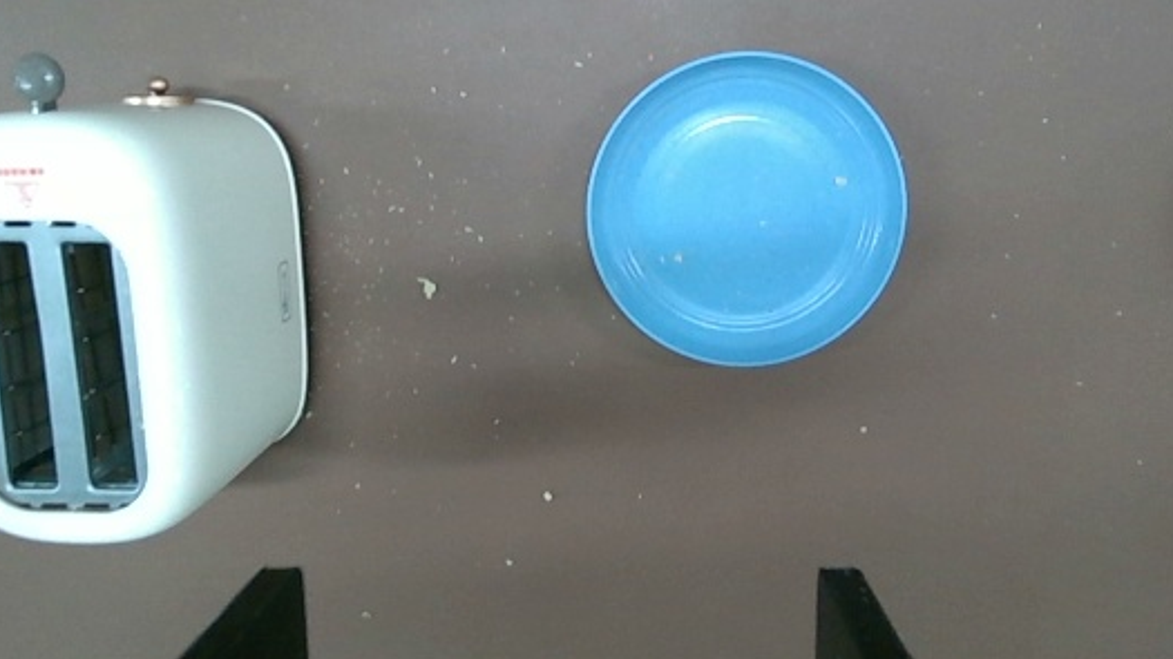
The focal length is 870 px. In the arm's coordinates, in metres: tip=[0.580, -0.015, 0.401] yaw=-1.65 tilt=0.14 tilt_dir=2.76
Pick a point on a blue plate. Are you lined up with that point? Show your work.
Blue plate: at (749, 179)
Where the gripper would land: (629, 218)
Offset right in the image ~ 0.076 m
Offset up in the image ~ 0.023 m
Image right, in the arm's axes = (cos(yaw), sin(yaw)) = (cos(-1.65), sin(-1.65)) = (-0.079, -0.997)
Image up, in the arm's axes = (-sin(yaw), cos(yaw)) = (0.997, -0.079)
Move = offset right * image right + offset up * image up = 0.076 * (-0.079, -0.997) + 0.023 * (0.997, -0.079) = (0.017, -0.078) m
Target = tip + move = (0.580, -0.015) + (0.017, -0.078) = (0.597, -0.093) m
Distance to move = sqrt(0.017**2 + (-0.078)**2) = 0.080 m
Lined up (within 0.02 m)? 0.080 >= 0.02, so no
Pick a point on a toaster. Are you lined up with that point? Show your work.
Toaster: at (112, 269)
Where the gripper would land: (629, 218)
Offset right in the image ~ -0.255 m
Offset up in the image ~ 0.002 m
Image right, in the arm's axes = (cos(yaw), sin(yaw)) = (cos(-1.65), sin(-1.65)) = (-0.079, -0.997)
Image up, in the arm's axes = (-sin(yaw), cos(yaw)) = (0.997, -0.079)
Move = offset right * image right + offset up * image up = -0.255 * (-0.079, -0.997) + 0.002 * (0.997, -0.079) = (0.022, 0.254) m
Target = tip + move = (0.580, -0.015) + (0.022, 0.254) = (0.602, 0.239) m
Distance to move = sqrt(0.022**2 + 0.254**2) = 0.255 m
Lined up (within 0.02 m)? 0.255 >= 0.02, so no
